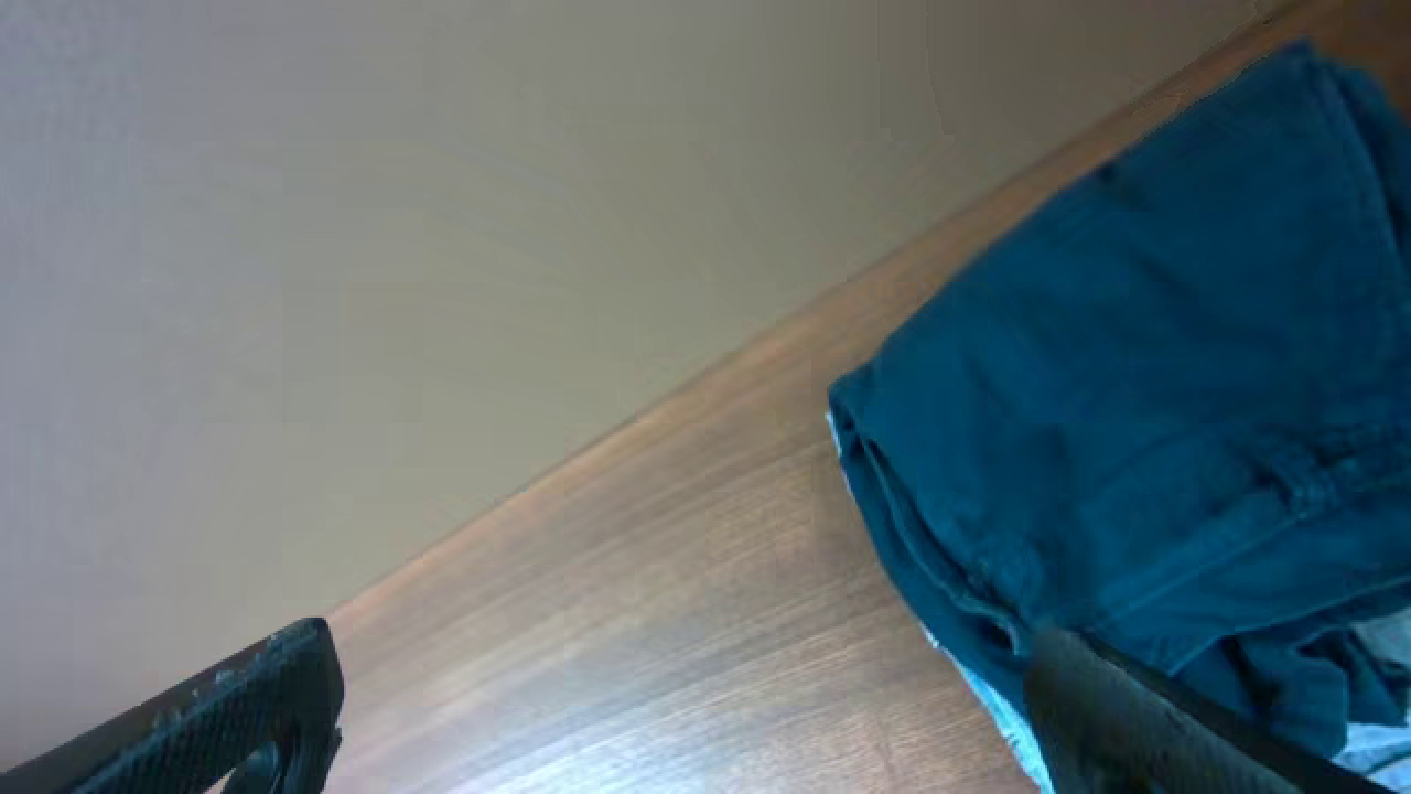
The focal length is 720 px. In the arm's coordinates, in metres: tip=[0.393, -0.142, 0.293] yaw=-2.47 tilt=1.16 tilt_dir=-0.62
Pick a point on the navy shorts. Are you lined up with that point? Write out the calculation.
Navy shorts: at (1147, 420)
Spot straight below the gripper: below the image
Gap right in the image: about 0.075 m
Gap up in the image: about 0.125 m
Image right, in the arm's axes = (cos(yaw), sin(yaw)) = (cos(-2.47), sin(-2.47)) = (-0.783, -0.622)
Image up, in the arm's axes = (-sin(yaw), cos(yaw)) = (0.622, -0.783)
Move = gap right * image right + gap up * image up = 0.075 * (-0.783, -0.622) + 0.125 * (0.622, -0.783) = (0.019, -0.145) m
Target = tip + move = (0.393, -0.142) + (0.019, -0.145) = (0.412, -0.287) m
Length of the move = sqrt(0.019^2 + (-0.145)^2) = 0.146 m
Lined up (within 0.02 m)? 0.146 >= 0.02, so no
